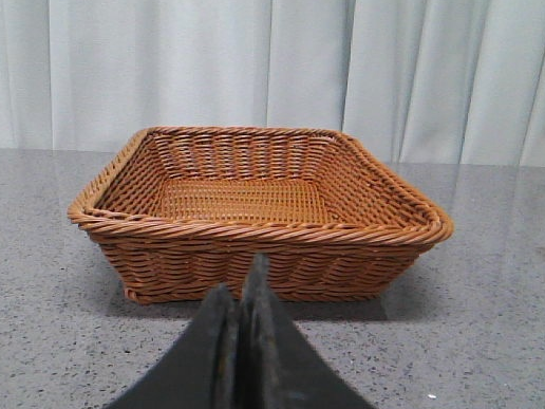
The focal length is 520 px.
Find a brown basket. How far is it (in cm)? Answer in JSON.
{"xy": [261, 233], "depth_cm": 29.9}
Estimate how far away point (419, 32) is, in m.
0.75
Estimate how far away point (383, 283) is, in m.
0.35
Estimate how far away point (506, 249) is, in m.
0.47
